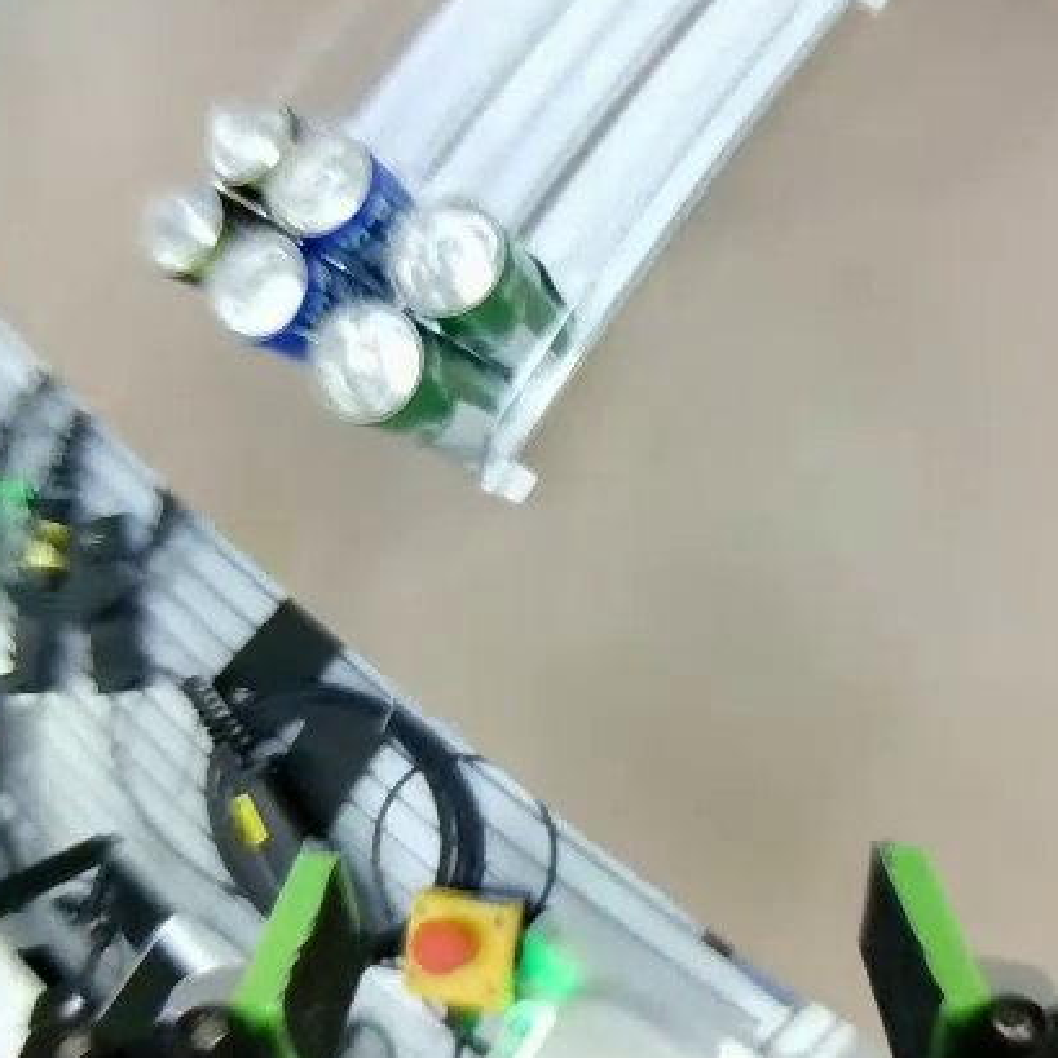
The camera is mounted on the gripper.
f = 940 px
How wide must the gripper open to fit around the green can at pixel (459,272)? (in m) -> 0.045 metres
